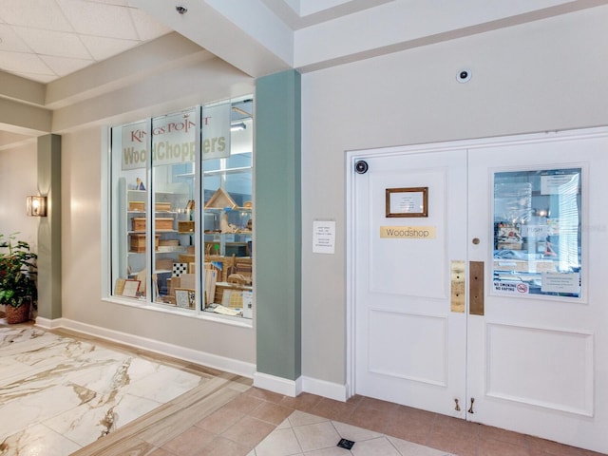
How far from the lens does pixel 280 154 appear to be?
298 cm

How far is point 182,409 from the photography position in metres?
2.73

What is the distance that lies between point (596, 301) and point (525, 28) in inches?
70.6

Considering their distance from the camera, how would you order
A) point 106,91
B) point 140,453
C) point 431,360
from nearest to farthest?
point 140,453 → point 431,360 → point 106,91

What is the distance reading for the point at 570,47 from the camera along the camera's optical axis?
216cm

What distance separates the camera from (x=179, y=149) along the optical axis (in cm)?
399

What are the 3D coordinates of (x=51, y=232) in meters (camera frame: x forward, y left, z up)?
(4.88, 3.49, -0.06)

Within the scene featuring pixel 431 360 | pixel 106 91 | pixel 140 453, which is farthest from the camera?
pixel 106 91

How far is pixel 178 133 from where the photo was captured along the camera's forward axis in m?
4.00

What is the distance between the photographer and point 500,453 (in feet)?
7.13

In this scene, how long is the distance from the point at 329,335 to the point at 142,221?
9.45 feet

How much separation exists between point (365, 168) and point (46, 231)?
15.3 feet

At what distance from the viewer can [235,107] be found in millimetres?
3627

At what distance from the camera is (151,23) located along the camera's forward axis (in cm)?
316

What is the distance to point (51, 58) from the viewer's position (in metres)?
3.81

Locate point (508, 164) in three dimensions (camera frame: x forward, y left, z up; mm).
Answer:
(2414, -1402, 433)

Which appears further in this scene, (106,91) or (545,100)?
(106,91)

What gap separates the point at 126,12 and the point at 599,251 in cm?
396

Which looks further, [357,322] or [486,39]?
[357,322]

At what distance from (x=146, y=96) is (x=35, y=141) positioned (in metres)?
2.84

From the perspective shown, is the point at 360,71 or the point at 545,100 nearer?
the point at 545,100

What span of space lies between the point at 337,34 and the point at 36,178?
5.17 meters

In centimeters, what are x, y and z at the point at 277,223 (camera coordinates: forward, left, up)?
(301, 22, 4)
